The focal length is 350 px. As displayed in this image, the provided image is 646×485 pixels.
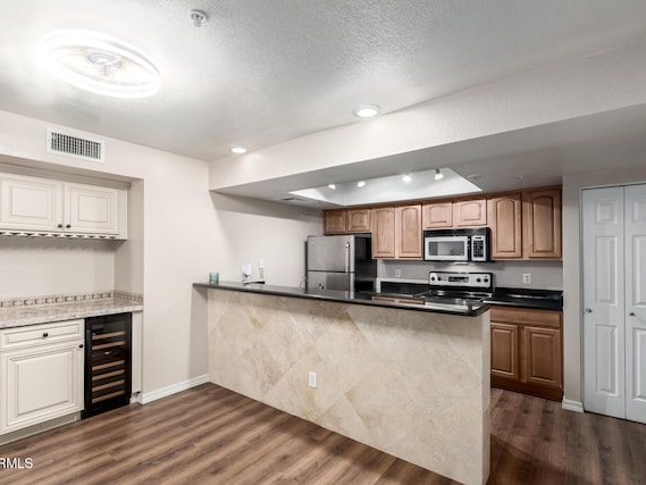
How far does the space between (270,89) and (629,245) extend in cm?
323

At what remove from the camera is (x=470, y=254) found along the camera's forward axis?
167 inches

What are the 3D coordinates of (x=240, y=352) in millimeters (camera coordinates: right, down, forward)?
(-839, 1111, 3552)

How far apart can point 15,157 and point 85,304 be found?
1.43m

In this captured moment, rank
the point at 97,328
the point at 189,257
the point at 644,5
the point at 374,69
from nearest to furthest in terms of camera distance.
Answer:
1. the point at 644,5
2. the point at 374,69
3. the point at 97,328
4. the point at 189,257

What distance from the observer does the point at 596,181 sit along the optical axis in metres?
3.20

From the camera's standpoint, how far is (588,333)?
3254 millimetres

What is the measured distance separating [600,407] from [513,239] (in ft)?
5.71

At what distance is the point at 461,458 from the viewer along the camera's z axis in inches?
86.8

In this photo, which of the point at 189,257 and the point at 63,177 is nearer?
the point at 63,177

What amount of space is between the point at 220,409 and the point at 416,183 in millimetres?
3569

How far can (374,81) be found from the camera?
6.78 ft

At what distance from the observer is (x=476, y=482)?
84.7 inches

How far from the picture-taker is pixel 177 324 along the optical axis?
3.63 meters

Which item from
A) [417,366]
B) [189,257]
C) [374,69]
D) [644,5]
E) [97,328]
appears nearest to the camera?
[644,5]

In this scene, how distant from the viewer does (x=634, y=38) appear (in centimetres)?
166

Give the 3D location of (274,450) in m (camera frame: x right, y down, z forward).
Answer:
(-0.35, 1.50, 2.55)

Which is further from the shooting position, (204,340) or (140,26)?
(204,340)

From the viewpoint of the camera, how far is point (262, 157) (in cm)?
337

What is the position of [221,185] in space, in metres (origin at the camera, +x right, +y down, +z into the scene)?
(-1.09, -0.62, 3.80)

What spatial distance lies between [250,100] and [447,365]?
7.03 feet

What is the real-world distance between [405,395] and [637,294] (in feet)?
7.42

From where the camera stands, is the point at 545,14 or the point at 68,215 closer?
the point at 545,14
